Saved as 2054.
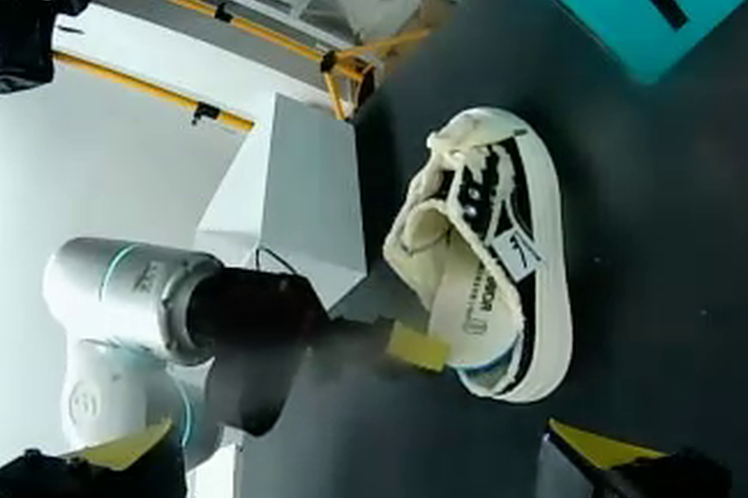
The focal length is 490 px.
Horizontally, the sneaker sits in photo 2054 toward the right.
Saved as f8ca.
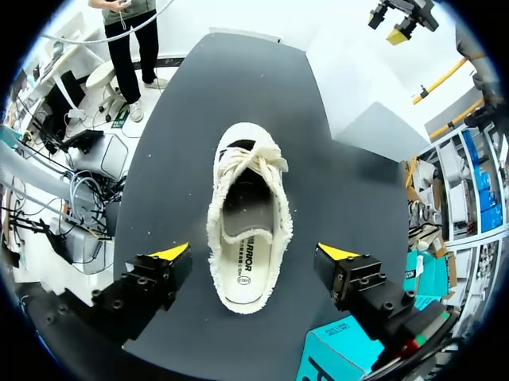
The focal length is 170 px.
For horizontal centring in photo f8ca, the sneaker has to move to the right.
